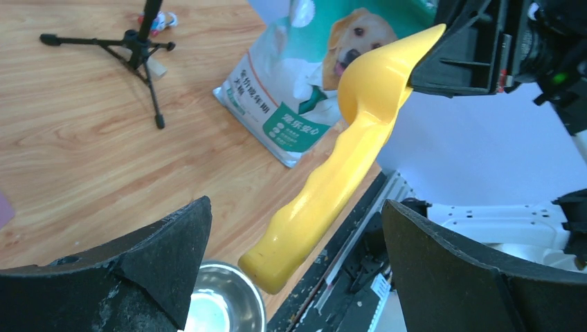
Input: Figure out the distance from the fingertips to the bag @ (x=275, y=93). Use meters.
Output: about 0.360 m
Input: would 0.05 m of forward travel leave the gripper short of the scoop @ (x=374, y=89)
(Y/N)
Output: Y
Input: How far away is the handle @ (x=300, y=223) from the hand's fingertips, in meters?
Output: about 0.016 m
Input: Give the lateral move that would center the gripper on the scoop @ (x=374, y=89). Use meters.
Output: 0.045 m right
